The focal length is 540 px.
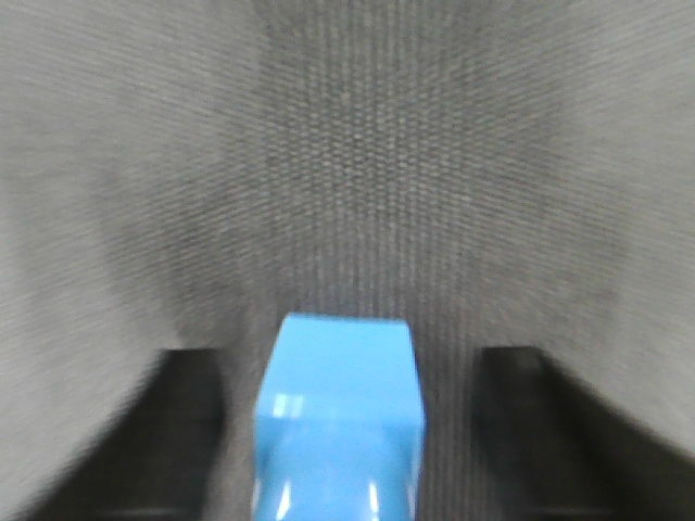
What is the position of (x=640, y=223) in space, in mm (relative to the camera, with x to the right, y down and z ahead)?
(63, -4, 116)

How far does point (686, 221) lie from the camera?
115 mm

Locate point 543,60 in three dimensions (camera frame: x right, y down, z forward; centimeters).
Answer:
(4.0, -3.7, 11.0)

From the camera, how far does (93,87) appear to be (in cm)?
11.4

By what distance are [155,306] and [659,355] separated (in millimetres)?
119

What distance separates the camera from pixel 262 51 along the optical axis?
0.369 feet

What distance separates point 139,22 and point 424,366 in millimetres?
99

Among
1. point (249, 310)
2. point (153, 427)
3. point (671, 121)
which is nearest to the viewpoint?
point (153, 427)

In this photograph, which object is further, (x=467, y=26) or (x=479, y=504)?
(x=479, y=504)

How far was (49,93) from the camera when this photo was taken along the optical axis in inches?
4.42

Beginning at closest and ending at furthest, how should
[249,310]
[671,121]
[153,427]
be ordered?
[153,427], [671,121], [249,310]

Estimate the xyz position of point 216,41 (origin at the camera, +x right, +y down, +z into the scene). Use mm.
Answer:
(-27, -42, 112)

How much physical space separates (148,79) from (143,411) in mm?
67

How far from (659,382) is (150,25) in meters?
0.136

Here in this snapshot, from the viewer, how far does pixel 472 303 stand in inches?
5.06

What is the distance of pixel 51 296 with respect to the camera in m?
0.136

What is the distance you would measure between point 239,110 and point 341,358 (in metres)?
0.057

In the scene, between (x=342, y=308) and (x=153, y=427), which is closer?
(x=153, y=427)

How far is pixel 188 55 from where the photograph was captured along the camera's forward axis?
112 mm

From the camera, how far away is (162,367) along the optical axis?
103 mm

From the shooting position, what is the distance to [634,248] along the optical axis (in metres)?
0.118

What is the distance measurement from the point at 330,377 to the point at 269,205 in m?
0.045

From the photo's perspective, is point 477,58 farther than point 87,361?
No
